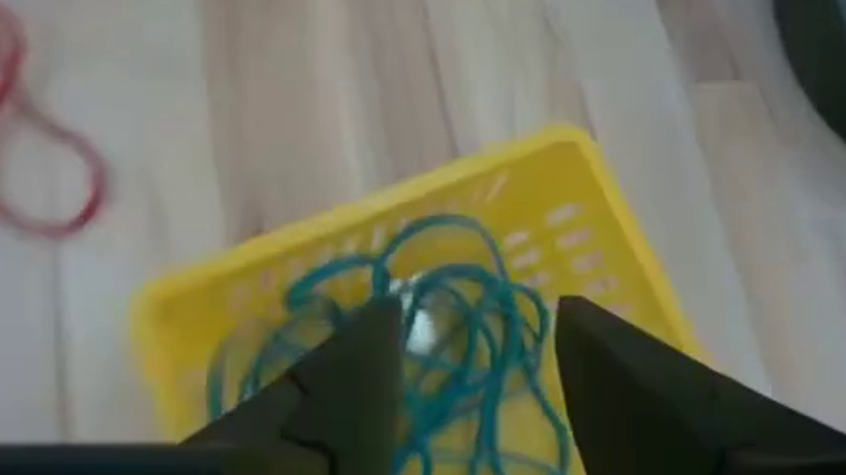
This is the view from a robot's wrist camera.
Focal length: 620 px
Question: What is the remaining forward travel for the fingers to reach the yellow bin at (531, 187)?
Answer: 6.0cm

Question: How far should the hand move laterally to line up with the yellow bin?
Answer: 1.8cm to the right

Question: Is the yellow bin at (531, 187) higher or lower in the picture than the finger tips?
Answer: higher

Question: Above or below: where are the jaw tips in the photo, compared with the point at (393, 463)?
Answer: above

